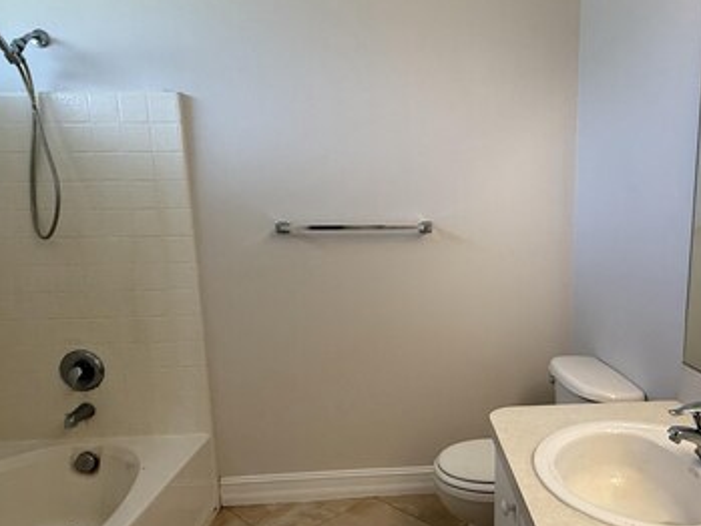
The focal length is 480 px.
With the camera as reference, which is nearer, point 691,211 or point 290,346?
point 691,211

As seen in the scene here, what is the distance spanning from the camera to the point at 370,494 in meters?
2.13

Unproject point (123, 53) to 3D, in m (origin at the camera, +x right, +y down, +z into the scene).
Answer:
(-0.80, -0.76, 2.12)

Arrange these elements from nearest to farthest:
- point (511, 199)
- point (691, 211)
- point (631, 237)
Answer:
point (691, 211) < point (631, 237) < point (511, 199)

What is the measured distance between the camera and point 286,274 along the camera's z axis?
6.93 ft

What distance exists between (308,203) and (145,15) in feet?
2.91

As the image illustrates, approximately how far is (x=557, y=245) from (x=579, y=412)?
1.05 metres

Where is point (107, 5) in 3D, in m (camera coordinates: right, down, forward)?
(-0.84, -0.93, 2.11)

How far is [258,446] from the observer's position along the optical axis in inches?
86.2

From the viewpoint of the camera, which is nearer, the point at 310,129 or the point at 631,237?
the point at 631,237

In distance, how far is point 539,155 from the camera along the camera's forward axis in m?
1.95

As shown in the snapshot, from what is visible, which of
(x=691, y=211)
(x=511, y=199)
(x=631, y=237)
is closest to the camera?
(x=691, y=211)

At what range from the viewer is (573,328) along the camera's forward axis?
1952mm

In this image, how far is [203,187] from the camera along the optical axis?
2.12 metres

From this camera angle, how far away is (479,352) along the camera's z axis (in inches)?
80.6

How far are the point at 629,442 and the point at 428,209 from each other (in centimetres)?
127

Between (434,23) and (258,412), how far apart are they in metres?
1.77

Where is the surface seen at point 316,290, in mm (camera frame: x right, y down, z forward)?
(-113, 129, 2106)

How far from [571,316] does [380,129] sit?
1135 millimetres

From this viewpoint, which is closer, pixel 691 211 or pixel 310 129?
pixel 691 211

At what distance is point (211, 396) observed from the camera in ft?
7.17

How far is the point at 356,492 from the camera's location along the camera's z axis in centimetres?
214

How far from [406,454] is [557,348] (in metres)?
0.84
